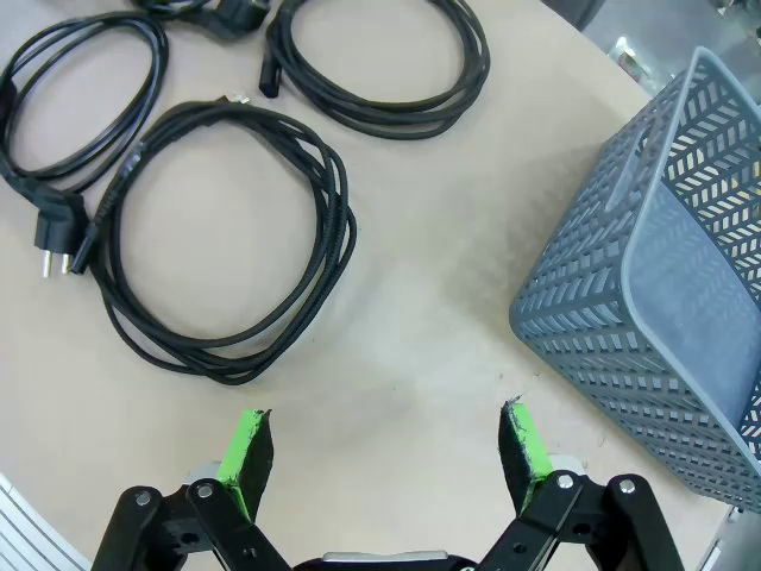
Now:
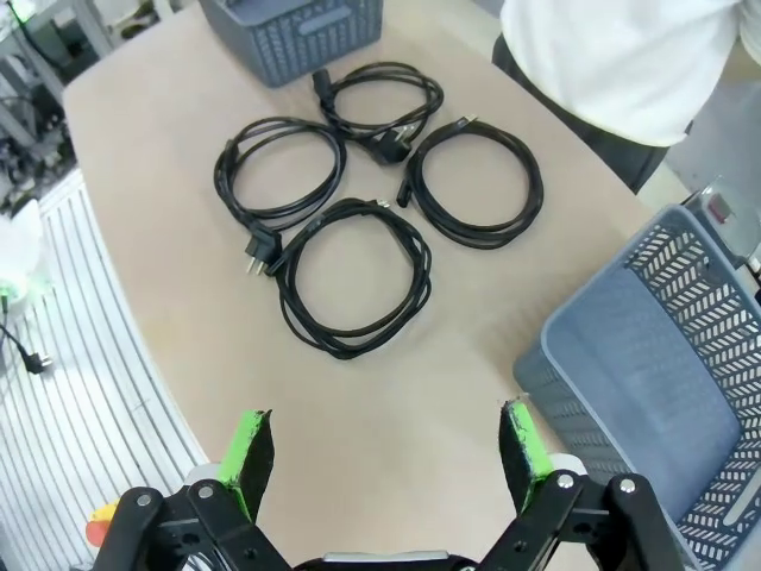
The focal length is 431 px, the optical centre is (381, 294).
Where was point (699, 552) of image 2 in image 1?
out of view
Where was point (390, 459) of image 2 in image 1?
[365, 516]
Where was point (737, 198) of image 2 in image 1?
[642, 56]
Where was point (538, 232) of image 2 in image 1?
[490, 103]
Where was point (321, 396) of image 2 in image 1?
[223, 453]
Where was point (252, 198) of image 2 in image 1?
[36, 152]
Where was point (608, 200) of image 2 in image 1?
[567, 51]
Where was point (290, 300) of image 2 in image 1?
[122, 304]
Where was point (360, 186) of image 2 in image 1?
[196, 81]
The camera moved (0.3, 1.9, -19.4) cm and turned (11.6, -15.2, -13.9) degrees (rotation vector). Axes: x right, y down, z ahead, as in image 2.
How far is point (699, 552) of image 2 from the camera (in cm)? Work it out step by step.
In image 1: out of view, so can't triangulate
Depth ≈ 28.1 cm
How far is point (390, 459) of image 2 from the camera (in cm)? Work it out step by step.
In image 1: (365, 516)
Lens distortion: too large to triangulate
Depth ≈ 39.7 cm
